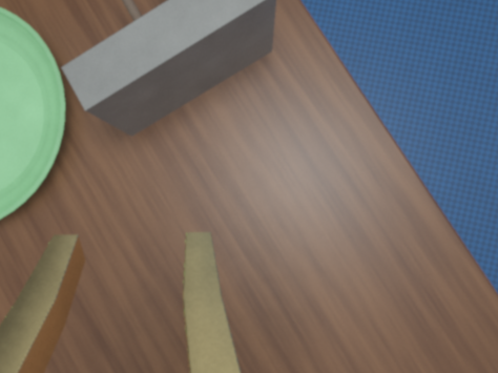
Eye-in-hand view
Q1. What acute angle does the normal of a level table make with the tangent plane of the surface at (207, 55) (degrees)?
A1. 0

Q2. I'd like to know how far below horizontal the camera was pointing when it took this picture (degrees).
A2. 87

